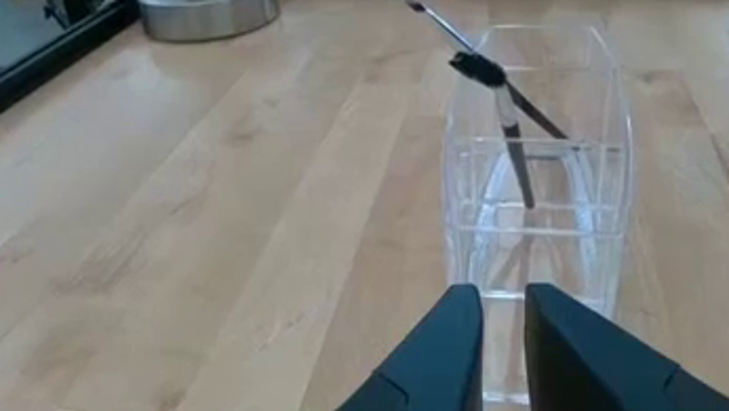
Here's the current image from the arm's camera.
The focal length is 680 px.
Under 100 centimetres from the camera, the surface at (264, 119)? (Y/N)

Y

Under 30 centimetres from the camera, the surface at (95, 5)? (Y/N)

N

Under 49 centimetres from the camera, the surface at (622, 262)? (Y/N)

Y

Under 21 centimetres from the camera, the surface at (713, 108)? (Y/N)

N

